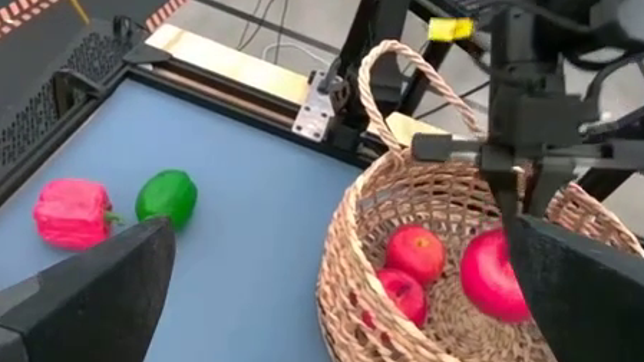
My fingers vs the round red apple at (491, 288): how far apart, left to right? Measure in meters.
Right 0.153 meters.
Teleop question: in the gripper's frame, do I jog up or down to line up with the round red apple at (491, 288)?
Down.
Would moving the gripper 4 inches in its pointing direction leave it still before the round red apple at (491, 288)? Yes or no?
Yes.
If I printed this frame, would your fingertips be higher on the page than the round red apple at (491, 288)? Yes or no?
Yes.
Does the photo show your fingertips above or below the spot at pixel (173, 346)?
Above.
